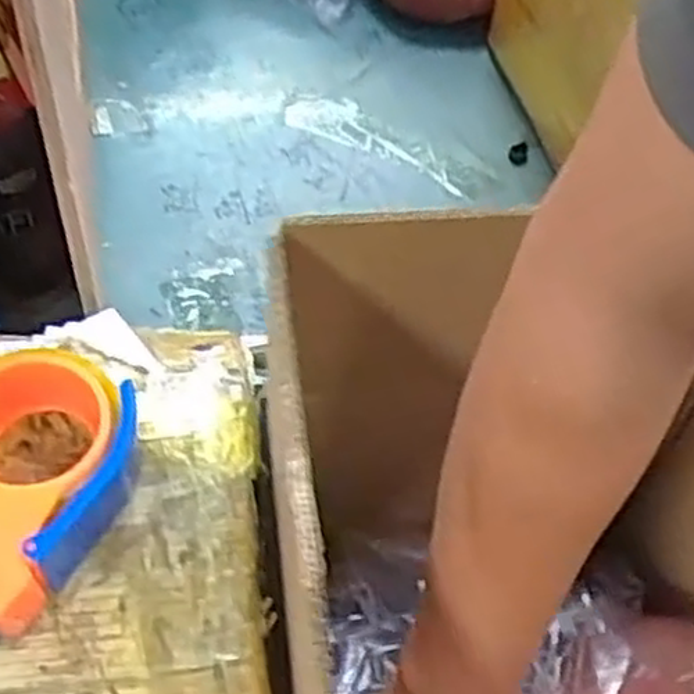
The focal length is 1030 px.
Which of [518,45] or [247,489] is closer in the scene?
[247,489]

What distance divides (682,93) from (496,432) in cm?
14.8

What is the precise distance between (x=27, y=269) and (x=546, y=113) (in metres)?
0.447

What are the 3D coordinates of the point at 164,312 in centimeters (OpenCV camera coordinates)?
(-13.3, -2.4, 75.2)

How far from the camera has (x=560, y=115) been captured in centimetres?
86.9

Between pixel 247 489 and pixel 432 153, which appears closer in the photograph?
pixel 247 489

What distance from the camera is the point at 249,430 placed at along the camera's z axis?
59.3cm

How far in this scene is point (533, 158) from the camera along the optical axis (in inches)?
33.90

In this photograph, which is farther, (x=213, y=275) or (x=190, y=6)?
(x=190, y=6)

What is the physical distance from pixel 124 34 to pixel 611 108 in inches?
27.24

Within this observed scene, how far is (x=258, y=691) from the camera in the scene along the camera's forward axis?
505 mm

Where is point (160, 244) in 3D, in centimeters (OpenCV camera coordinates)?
(-14.1, -7.7, 78.7)

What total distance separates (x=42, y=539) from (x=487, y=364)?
23.5 cm

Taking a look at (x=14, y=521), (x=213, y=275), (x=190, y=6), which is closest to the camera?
(x=14, y=521)

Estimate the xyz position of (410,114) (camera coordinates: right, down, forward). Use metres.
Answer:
(0.053, -0.194, 0.883)

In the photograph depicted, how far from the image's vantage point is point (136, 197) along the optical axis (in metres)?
0.813

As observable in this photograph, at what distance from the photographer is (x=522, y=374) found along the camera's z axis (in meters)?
0.384

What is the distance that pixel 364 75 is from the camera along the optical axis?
0.912 metres

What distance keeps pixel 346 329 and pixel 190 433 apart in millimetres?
123

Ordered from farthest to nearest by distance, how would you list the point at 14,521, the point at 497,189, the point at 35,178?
the point at 497,189
the point at 35,178
the point at 14,521

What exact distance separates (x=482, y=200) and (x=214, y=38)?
29.6cm

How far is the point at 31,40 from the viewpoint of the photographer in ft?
1.676

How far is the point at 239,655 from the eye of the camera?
513mm
